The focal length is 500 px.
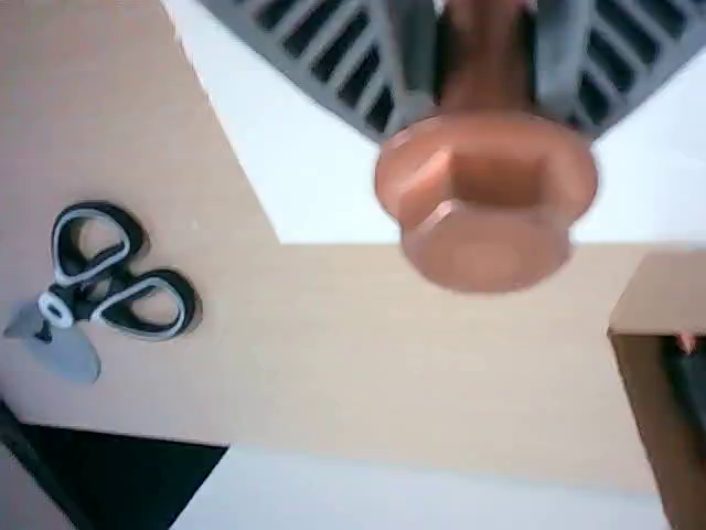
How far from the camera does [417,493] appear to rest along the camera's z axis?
403 mm

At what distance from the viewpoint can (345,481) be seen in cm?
41.7

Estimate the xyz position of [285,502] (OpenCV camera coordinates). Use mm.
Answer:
(-46, 201, 415)

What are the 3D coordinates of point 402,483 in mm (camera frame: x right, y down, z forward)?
(49, 182, 409)

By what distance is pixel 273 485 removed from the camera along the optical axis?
424mm

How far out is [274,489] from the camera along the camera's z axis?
16.63 inches

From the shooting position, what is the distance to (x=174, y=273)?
1.305 feet

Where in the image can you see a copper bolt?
(485,199)

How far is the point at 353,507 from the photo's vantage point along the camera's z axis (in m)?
0.406

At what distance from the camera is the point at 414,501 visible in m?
0.401

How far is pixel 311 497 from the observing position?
0.414 m
